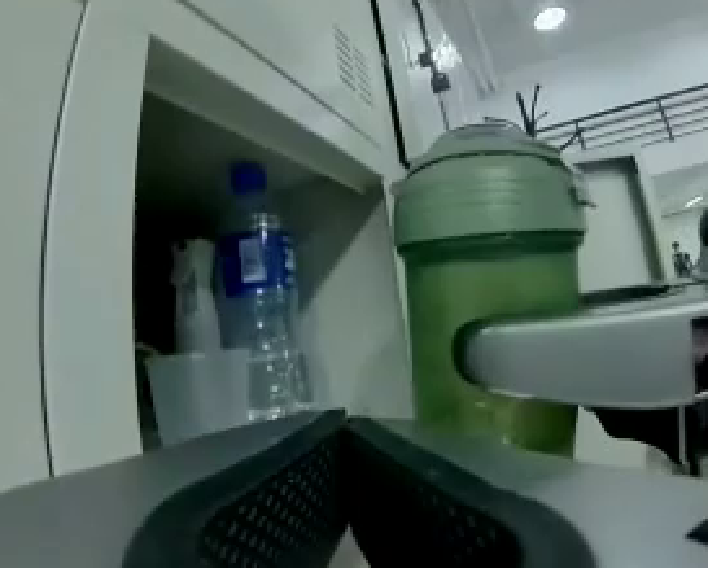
the green bottle @ (488, 289) z-depth (cm) = 14
3D dist the spot at pixel (79, 6) to the green bottle @ (488, 289) (cm) = 18
the spot at pixel (608, 252) / the spot at pixel (641, 89) distance (cm) = 615
the spot at pixel (296, 6) camera distance (cm) = 24
the spot at pixel (138, 63) ↔ the spot at pixel (296, 6) distance (cm) = 17
estimated depth of the spot at pixel (79, 6) (cm) = 10
distance from camera to the spot at pixel (641, 89) (cm) = 435
